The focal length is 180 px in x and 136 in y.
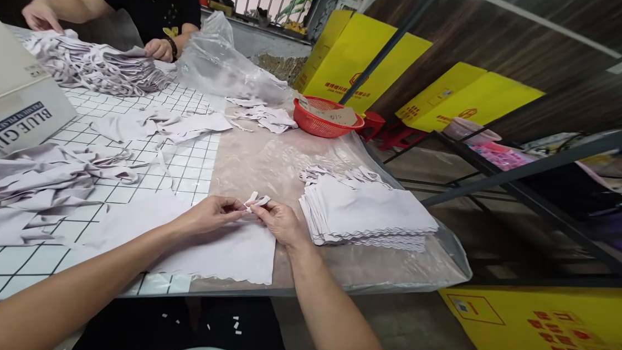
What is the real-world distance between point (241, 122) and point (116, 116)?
0.37 m

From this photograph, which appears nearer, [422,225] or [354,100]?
[422,225]

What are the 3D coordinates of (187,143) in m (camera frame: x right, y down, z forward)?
(-0.339, -0.117, 0.415)

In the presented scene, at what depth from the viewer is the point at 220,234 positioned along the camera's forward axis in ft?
0.93

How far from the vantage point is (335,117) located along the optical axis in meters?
0.87

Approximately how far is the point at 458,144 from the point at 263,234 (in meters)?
1.67

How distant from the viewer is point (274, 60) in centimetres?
164.0

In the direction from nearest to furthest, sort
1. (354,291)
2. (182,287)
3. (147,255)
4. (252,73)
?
(147,255) < (182,287) < (354,291) < (252,73)

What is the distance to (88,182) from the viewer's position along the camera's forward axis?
0.22 metres

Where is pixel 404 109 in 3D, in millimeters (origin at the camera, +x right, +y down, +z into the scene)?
(993, -991, 2454)

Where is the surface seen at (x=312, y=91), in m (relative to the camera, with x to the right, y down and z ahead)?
(-0.009, -0.927, 1.570)

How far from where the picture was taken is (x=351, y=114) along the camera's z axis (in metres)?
0.88

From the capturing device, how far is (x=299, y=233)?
30.2 centimetres

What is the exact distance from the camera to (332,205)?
0.41 m

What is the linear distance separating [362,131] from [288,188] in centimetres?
227.4

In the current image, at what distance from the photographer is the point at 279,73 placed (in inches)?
68.16

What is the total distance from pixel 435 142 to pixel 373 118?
0.79m

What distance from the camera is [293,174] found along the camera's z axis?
20.14 inches

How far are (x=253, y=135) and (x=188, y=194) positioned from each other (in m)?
0.34

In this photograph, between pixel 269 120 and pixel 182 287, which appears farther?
pixel 269 120

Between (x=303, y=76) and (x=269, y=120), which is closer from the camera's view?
(x=269, y=120)

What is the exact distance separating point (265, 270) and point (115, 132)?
0.55 meters

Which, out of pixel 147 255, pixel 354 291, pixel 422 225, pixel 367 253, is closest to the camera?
pixel 147 255
